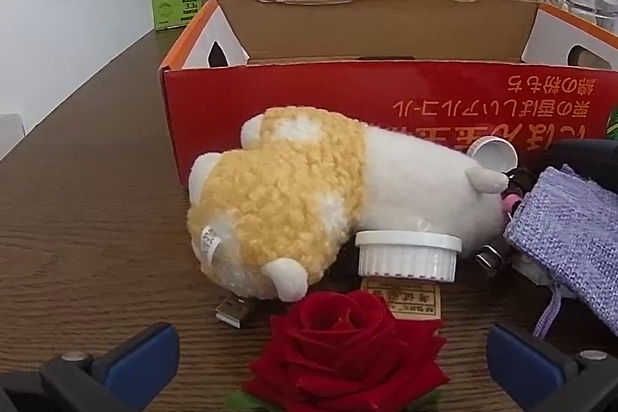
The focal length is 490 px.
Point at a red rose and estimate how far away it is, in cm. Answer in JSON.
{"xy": [343, 366], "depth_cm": 13.1}
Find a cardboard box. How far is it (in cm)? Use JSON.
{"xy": [444, 69], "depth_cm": 24.3}
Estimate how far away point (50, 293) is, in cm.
20.0
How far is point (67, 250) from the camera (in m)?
0.23
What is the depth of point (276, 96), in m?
0.24
